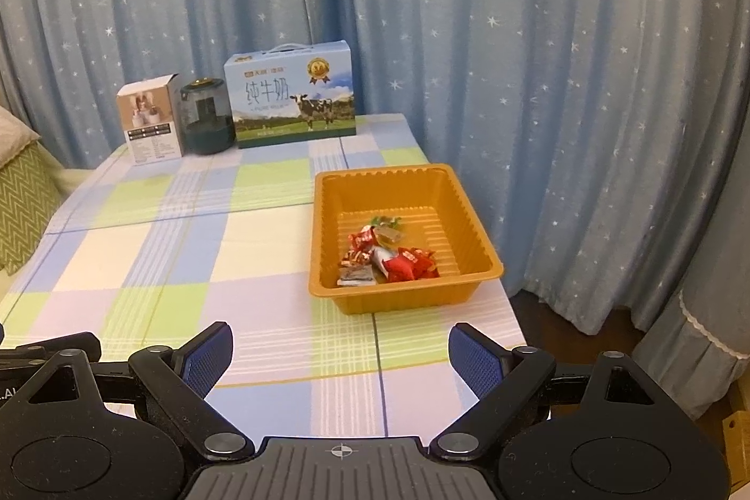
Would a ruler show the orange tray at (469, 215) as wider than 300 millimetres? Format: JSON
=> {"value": false}
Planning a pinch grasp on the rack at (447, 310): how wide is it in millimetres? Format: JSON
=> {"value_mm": null}
